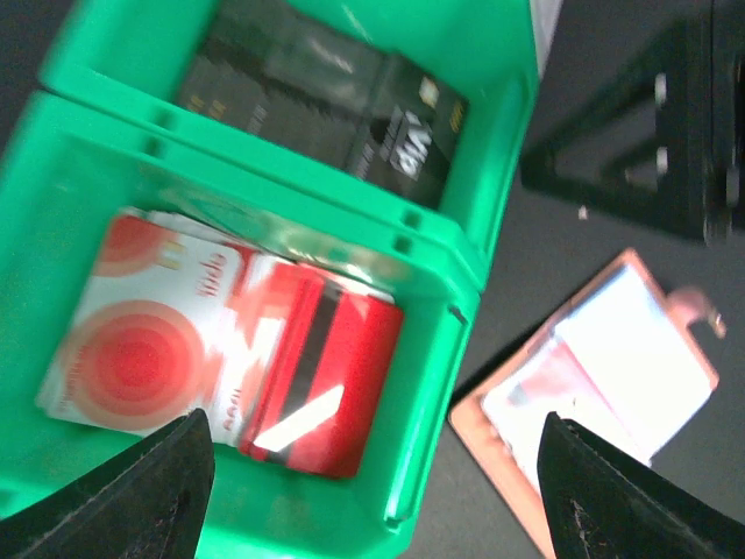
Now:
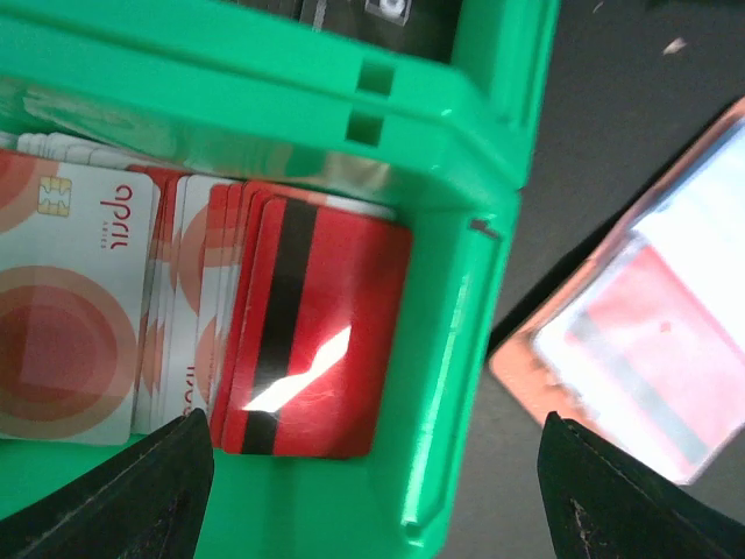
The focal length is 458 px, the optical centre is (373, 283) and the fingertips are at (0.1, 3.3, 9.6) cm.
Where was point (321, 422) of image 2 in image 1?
[325, 444]
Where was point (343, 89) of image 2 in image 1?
[392, 221]
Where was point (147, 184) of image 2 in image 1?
[235, 255]
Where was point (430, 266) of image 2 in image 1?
[416, 336]
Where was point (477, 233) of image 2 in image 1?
[452, 316]
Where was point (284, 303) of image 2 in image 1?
[312, 351]
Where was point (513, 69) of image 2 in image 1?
[483, 219]
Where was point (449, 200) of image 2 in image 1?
[436, 292]
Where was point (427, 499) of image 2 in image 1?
[403, 502]
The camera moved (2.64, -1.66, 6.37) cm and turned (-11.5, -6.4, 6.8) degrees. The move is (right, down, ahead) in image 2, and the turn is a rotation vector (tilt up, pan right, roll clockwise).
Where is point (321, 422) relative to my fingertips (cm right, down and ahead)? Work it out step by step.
Match in image 1: (325, 444)
Lens distortion: small
With the camera's turn undone = (325, 444) rotated by (11.5, 6.4, -6.8) degrees = (391, 347)
Disparity in y = 347 - 422 = -75 px
Pixels from centre = 347 - 283 = 64 px
Depth = (focal length · move down - pixels from centre · move ahead) / disparity = (458 · (-1.66) - 64 · 6.37) / (-75) = (-760.28 - 407.68) / (-75) = -1167.96 / (-75) = 15.6 cm
Right of the camera = (x - centre x) · depth / focal length = (321 - 373) · 15.6 / 458 = -1.8 cm
Down from the camera = (y - centre y) · depth / focal length = (422 - 283) · 15.6 / 458 = 4.7 cm
From the fingertips = (right, down, depth) - fingertips = (-1.8, 4.7, 15.6) - (0.1, 3.3, 9.6) = (-1.9, 1.4, 6.0) cm
Between the fingers? no
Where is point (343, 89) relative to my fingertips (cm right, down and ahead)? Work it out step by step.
Match in image 1: (392, 221)
Lens distortion: small
With the camera's turn undone = (392, 221) rotated by (11.5, 6.4, -6.8) degrees = (432, 117)
Disparity in x = 432 - 343 = 89 px
Pixels from centre = 432 - 373 = 59 px
Depth = (focal length · move right - pixels from centre · move ahead) / disparity = (458 · 2.64 - 59 · 6.37) / 89 = (1209.12 - 375.83) / 89 = 833.29 / 89 = 9.4 cm
Right of the camera = (x - centre x) · depth / focal length = (343 - 373) · 9.4 / 458 = -0.6 cm
Down from the camera = (y - centre y) · depth / focal length = (89 - 283) · 9.4 / 458 = -4.0 cm
From the fingertips = (right, down, depth) - fingertips = (-0.6, -4.0, 9.4) - (0.1, 3.3, 9.6) = (-0.7, -7.3, -0.2) cm
Between the fingers? no
